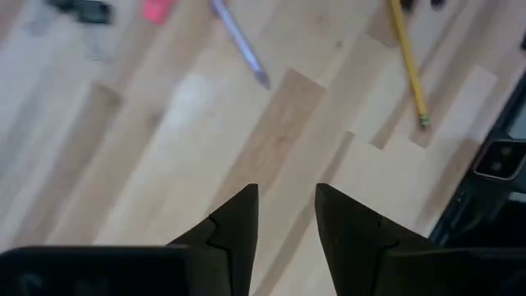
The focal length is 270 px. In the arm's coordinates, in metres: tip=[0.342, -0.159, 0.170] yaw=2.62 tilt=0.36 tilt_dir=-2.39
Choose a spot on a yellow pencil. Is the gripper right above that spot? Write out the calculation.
Yellow pencil: at (422, 109)
Going straight down, the gripper lands at: (256, 166)
Error right in the picture: about 0.188 m
Error up in the picture: about 0.063 m
Picture right, in the arm's axes = (cos(yaw), sin(yaw)) = (cos(2.62), sin(2.62)) = (-0.867, 0.498)
Picture up, in the arm's axes = (-sin(yaw), cos(yaw)) = (-0.498, -0.867)
Move = error right * picture right + error up * picture up = 0.188 * (-0.867, 0.498) + 0.063 * (-0.498, -0.867) = (-0.194, 0.039) m
Target = tip + move = (0.342, -0.159) + (-0.194, 0.039) = (0.148, -0.120) m
Length of the move = sqrt((-0.194)^2 + 0.039^2) = 0.198 m
Lined up (within 0.02 m)? 0.198 >= 0.02, so no
